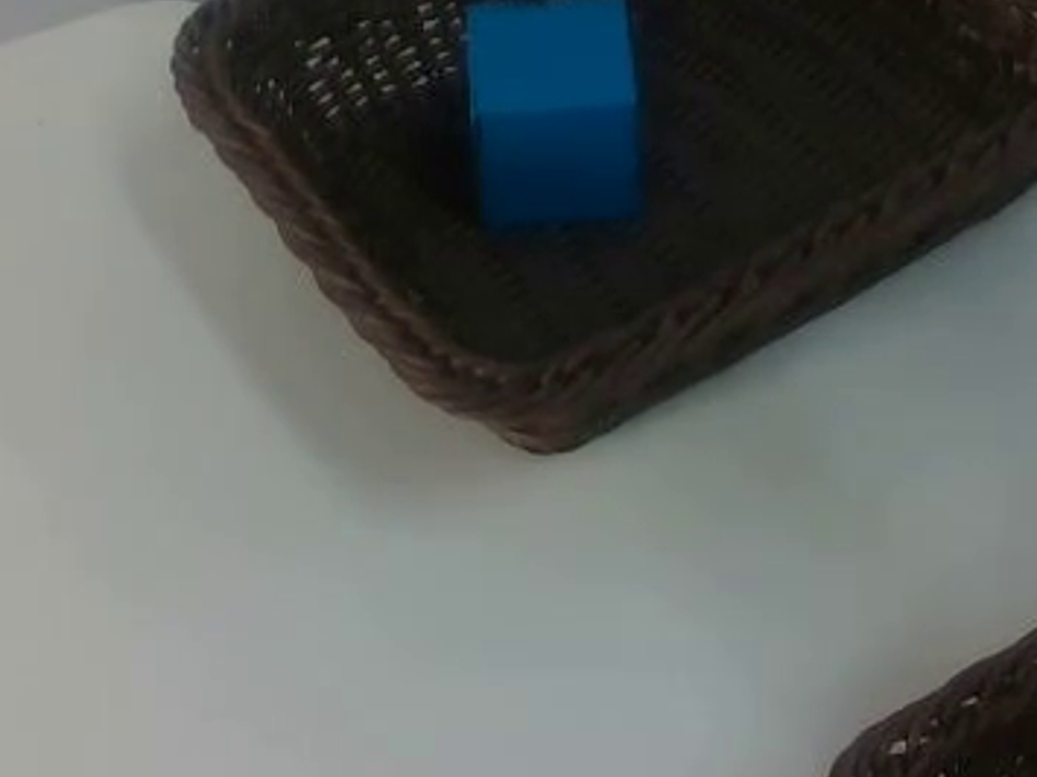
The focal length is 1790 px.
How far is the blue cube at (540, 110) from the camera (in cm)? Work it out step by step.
Real span ~ 5.1 cm
Edge pixels: (469, 115), (641, 104)
Span in pixels = sqrt((641 - 469)**2 + (115 - 104)**2) = 172 px
Depth = focal length * real span / span in pixels = 1790 * 5.1 / 172 = 53.1 cm
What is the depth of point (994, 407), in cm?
55.1
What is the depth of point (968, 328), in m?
0.569
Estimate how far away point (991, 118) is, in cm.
60.0
